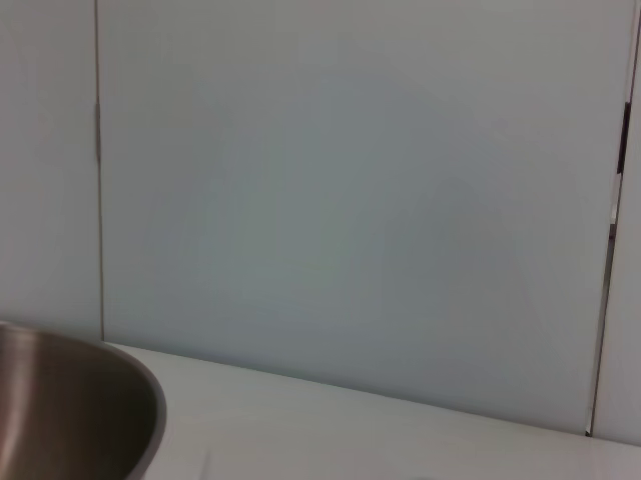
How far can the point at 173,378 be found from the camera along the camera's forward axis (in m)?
0.468

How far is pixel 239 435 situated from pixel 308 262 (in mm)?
132

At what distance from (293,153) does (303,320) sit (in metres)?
0.127

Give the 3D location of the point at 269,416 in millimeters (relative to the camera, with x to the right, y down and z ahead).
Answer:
(-39, 120, 416)

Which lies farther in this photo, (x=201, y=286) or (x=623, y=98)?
(x=201, y=286)

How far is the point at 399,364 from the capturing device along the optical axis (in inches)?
17.42

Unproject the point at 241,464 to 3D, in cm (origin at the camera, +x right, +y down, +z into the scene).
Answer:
(-5.0, 13.0, 35.4)

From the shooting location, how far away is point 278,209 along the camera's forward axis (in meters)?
0.454

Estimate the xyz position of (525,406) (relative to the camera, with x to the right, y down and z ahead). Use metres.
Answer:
(0.135, 0.112, 0.416)

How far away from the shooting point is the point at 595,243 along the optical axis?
0.380 m

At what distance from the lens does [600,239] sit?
37.8 cm

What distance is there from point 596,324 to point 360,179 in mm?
180

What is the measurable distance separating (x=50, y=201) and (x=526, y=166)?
15.72 inches

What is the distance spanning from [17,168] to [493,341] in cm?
43.2

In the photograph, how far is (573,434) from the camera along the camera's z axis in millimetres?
407

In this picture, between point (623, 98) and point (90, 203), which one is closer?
point (623, 98)

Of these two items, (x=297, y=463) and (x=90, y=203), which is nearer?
(x=297, y=463)

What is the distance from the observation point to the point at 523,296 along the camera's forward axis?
0.401 metres

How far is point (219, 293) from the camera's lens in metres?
0.488

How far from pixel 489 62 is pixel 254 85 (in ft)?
0.544

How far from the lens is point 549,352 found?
40.2cm
